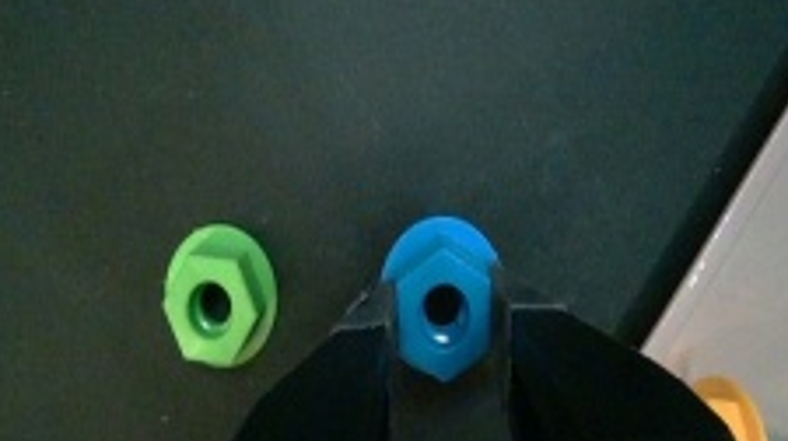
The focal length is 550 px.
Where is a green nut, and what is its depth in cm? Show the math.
Location: (218, 306)
Endpoints: (166, 295), (274, 295)
Apparent span = 274 - 166 = 108 px
Actual span: about 3.1 cm
Depth = focal length * actual span / apparent span = 550 * 3.1 / 108 = 15.8 cm
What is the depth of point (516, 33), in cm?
16.9
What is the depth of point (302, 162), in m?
0.170
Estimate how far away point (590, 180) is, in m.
0.173
